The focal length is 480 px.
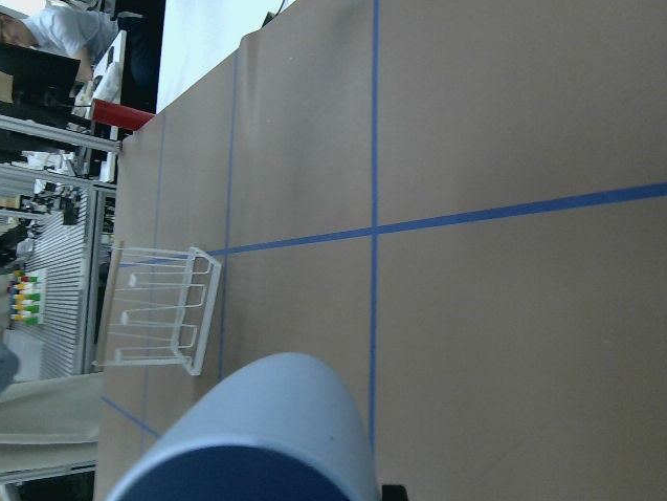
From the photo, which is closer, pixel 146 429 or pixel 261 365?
pixel 261 365

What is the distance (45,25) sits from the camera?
247.4 centimetres

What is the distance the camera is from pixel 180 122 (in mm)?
1154

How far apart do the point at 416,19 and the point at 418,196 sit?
212mm

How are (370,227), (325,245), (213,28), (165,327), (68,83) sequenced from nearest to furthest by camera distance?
(370,227) < (325,245) < (165,327) < (213,28) < (68,83)

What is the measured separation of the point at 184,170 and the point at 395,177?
0.68m

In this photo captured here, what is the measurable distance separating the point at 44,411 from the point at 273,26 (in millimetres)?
1714

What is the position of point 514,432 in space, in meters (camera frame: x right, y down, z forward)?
(0.157, 0.158, 0.419)

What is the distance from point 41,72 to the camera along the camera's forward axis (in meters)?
2.04

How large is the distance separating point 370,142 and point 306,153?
0.14m

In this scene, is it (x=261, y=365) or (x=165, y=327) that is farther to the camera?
(x=165, y=327)

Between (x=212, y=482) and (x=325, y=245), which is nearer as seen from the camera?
(x=212, y=482)

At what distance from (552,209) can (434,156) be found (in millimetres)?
150

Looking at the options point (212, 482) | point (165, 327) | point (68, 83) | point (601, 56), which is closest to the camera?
point (212, 482)

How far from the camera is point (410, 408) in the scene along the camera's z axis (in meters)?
0.51

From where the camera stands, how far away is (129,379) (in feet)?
4.19

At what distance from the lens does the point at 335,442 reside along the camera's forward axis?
12.2cm

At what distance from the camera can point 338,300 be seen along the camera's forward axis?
2.058ft

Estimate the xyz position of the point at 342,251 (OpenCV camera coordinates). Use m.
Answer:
(0.012, 0.001, 0.629)

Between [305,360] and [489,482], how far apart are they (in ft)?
1.15

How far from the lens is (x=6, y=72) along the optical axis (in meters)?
1.99

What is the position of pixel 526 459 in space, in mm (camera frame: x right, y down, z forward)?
(163, 177, 409)

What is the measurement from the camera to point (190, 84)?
1.42m
